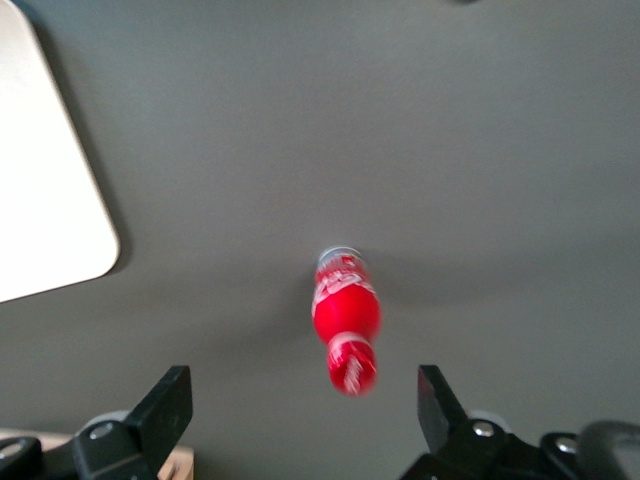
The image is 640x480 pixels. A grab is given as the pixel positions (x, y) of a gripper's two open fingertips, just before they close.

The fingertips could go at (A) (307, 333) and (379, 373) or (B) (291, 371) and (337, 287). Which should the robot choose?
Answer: A

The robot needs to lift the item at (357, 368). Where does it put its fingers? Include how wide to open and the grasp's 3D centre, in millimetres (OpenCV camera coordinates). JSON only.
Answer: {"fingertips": [[307, 339], [385, 328]], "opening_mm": 50, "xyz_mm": [14, 60, 246]}

